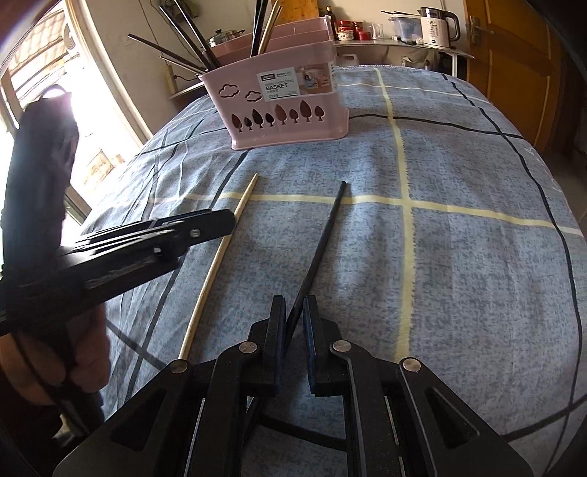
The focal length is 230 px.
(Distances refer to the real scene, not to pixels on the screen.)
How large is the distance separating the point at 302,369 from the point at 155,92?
1.68 m

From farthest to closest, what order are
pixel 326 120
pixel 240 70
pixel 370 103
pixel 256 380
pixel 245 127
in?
1. pixel 370 103
2. pixel 245 127
3. pixel 326 120
4. pixel 240 70
5. pixel 256 380

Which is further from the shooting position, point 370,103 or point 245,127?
point 370,103

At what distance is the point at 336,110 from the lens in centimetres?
20.2

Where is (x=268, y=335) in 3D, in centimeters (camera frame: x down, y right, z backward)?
(3.7, -1.0, -8.8)

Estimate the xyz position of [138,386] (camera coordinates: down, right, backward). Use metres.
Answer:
(0.106, -0.116, -0.116)

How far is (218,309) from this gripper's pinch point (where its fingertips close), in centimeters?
5.2

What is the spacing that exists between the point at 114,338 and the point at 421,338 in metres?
0.24

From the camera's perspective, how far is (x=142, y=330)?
0.14m

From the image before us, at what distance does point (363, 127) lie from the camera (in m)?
0.22

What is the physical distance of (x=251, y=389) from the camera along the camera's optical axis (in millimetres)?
66

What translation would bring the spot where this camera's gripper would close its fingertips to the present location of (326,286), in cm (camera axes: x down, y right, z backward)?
(-1.3, 1.9, -0.2)

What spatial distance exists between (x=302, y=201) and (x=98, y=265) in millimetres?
147

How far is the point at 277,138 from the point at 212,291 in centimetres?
18.3

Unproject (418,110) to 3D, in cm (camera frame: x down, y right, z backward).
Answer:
(-17.9, 16.8, -22.5)

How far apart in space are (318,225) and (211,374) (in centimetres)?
11.9

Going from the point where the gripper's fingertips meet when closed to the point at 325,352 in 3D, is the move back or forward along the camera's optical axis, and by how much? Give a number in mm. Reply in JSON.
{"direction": "back", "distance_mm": 53}

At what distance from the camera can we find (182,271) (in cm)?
16.8

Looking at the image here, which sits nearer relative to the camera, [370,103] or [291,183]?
[291,183]

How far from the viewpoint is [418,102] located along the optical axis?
0.787 ft

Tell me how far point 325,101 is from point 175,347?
252 millimetres

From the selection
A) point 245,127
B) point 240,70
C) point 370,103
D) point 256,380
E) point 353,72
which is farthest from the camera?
point 353,72

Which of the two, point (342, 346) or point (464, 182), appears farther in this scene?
point (464, 182)

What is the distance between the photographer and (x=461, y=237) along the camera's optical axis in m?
0.12

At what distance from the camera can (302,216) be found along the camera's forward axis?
16.7 centimetres

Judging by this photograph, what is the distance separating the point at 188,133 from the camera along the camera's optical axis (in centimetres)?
35.5

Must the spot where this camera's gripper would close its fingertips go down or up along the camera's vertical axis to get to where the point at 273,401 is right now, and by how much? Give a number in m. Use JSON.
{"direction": "down", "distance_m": 0.047}
